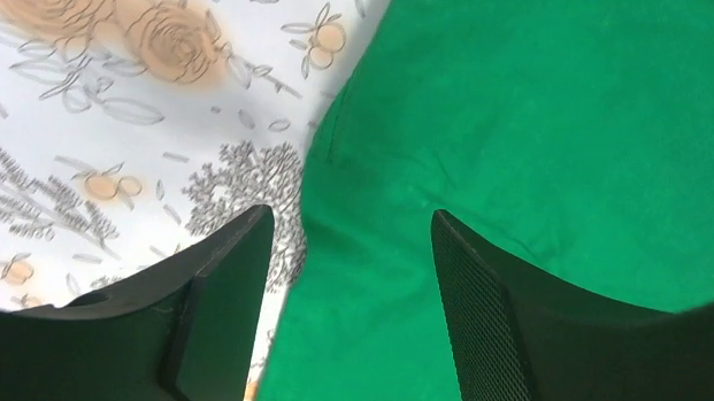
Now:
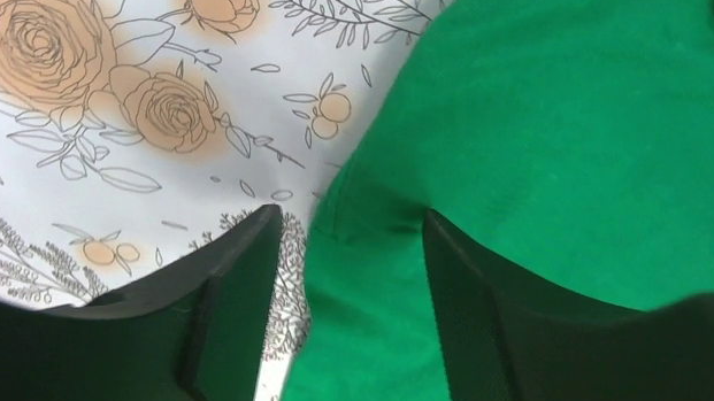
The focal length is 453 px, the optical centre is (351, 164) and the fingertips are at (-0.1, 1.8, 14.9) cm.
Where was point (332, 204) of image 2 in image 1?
[327, 133]
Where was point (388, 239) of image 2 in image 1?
[379, 166]
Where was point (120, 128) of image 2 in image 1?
[123, 58]
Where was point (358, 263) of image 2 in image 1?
[351, 191]
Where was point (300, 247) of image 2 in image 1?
[296, 177]
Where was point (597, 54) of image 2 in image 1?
out of view
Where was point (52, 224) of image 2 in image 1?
[55, 157]
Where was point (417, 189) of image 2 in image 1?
[407, 116]
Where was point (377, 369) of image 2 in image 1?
[368, 298]
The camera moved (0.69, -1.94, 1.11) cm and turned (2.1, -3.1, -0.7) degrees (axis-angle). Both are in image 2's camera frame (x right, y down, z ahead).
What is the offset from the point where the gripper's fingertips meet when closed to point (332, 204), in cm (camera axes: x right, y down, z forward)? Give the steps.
Match in image 1: (327, 133)
Lens distortion: small
Corrected for the turn = (327, 133) rotated by (-2.1, 3.1, 0.7) degrees = (352, 150)
Parallax in y = 150 − 204 = -54 px
Pixels from centre = 150 − 164 = -14 px
Depth = (focal length × move down − pixels from centre × move ahead) / parallax = (453 × (-1.94) − (-14) × 1.11) / (-54) = (-878.82 − (-15.54)) / (-54) = -863.28 / (-54) = 16.0 cm
Right of the camera = (x − centre x) × depth / focal length = (332 − 351) × 16.0 / 453 = -0.7 cm
Down from the camera = (y − centre y) × depth / focal length = (204 − 164) × 16.0 / 453 = 1.4 cm
From the fingertips = (right, down, depth) − fingertips = (-0.7, 1.4, 16.0) − (-0.1, 1.8, 14.9) = (-0.6, -0.4, 1.1) cm
Would the fingertips close on that exact spot? maybe
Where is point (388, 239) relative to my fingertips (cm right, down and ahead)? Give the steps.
Match in image 1: (379, 166)
Lens distortion: small
Corrected for the turn = (379, 166) rotated by (-2.1, 3.1, 0.7) degrees = (404, 183)
Parallax in y = 183 − 239 = -56 px
Pixels from centre = 183 − 164 = 19 px
Depth = (focal length × move down − pixels from centre × move ahead) / parallax = (453 × (-1.94) − 19 × 1.11) / (-56) = (-878.82 − 21.09) / (-56) = -899.91 / (-56) = 16.1 cm
Right of the camera = (x − centre x) × depth / focal length = (388 − 351) × 16.1 / 453 = 1.3 cm
Down from the camera = (y − centre y) × depth / focal length = (239 − 164) × 16.1 / 453 = 2.7 cm
From the fingertips = (right, down, depth) − fingertips = (1.3, 2.7, 16.1) − (-0.1, 1.8, 14.9) = (1.4, 0.9, 1.2) cm
Would the fingertips close on that exact spot? maybe
